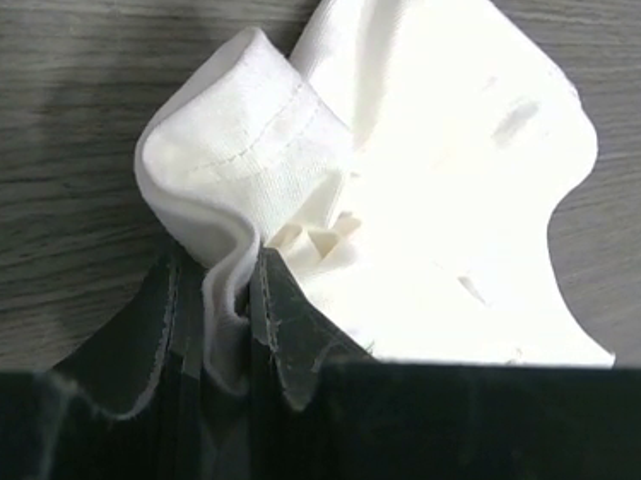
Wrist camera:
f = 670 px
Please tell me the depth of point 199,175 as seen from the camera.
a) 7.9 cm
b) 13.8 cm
b) 13.8 cm

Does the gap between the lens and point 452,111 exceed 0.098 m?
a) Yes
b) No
a) Yes

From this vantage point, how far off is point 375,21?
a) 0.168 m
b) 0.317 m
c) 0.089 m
a) 0.168 m

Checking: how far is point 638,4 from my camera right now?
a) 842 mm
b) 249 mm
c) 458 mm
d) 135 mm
b) 249 mm

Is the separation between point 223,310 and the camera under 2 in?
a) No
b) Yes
a) No

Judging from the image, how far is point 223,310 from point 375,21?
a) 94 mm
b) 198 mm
a) 94 mm

